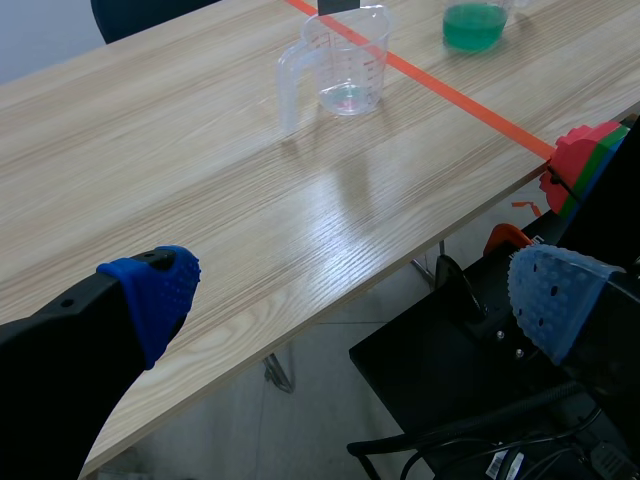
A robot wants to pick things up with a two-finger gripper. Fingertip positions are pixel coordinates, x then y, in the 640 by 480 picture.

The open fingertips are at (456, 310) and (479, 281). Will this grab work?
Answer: Yes

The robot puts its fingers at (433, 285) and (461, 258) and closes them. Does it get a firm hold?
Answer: Yes

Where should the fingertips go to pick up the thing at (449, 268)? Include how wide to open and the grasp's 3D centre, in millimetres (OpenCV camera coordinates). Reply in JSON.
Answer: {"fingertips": [[444, 296], [474, 274]], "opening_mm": 54, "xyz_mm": [189, 51, 542]}

